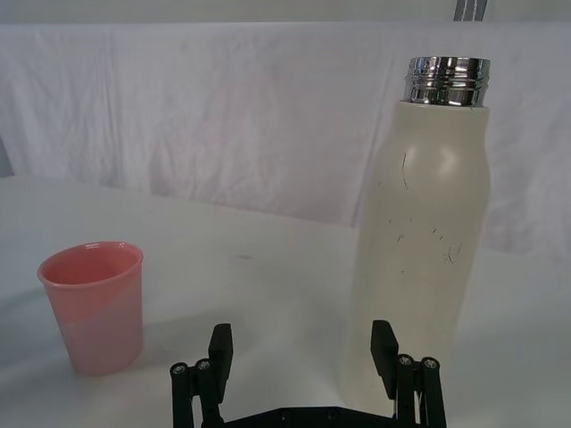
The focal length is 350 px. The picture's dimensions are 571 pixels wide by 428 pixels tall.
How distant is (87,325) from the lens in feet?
0.781

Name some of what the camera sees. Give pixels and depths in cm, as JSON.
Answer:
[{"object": "cup lid", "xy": [448, 82], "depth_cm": 16.6}]

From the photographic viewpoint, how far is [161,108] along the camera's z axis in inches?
26.70

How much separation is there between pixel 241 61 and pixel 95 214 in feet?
1.158

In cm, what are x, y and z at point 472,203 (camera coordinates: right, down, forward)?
(9.1, -0.8, 17.4)

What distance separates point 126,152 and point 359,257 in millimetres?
670

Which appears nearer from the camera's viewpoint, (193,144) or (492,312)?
(492,312)

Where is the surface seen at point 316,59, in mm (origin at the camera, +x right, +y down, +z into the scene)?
(44, -256, 558)

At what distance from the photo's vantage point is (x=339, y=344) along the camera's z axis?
0.305 meters

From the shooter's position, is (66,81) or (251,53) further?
(66,81)

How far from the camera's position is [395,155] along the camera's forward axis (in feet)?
0.590

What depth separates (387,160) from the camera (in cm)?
18.3

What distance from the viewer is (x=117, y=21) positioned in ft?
2.980

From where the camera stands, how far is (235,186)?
2.235 feet

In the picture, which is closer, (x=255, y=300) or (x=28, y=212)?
(x=255, y=300)

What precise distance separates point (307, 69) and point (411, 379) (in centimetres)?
52.6

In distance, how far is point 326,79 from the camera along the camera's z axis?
0.563 meters

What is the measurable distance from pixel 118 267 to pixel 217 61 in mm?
459
